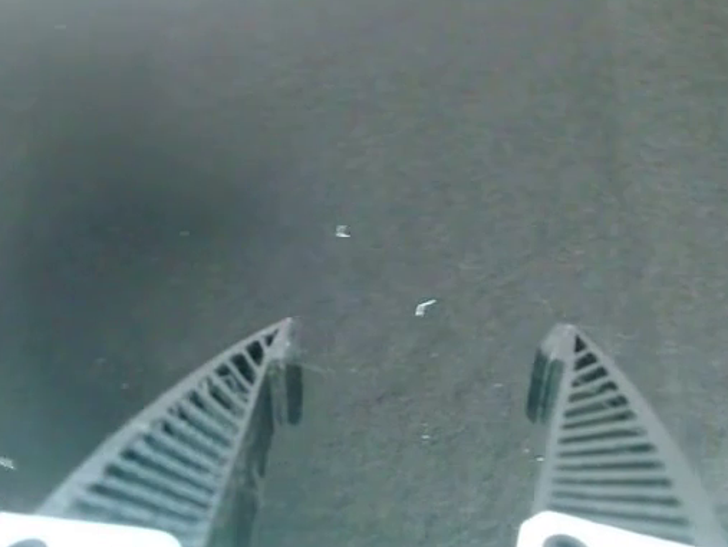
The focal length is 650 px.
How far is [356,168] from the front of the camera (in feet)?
1.022

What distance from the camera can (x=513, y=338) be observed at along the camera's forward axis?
288 millimetres

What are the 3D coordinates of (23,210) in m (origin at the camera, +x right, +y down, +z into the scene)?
(-0.181, -0.033, 0.337)

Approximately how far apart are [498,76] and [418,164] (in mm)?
56

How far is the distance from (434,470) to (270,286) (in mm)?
110

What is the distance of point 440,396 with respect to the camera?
28.8 centimetres

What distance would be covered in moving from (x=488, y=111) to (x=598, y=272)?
8.8cm

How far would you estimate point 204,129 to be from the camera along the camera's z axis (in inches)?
12.88

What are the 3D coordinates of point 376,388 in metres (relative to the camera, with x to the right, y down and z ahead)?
(0.006, 0.051, 0.293)

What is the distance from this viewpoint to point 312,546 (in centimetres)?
28.6

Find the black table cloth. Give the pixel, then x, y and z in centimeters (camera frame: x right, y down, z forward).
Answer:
(442, 118), at (3.7, -7.4, 30.9)

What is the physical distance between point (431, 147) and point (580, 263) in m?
0.085

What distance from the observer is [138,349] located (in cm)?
31.4

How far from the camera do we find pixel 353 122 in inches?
12.41

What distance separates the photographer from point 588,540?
0.080 m
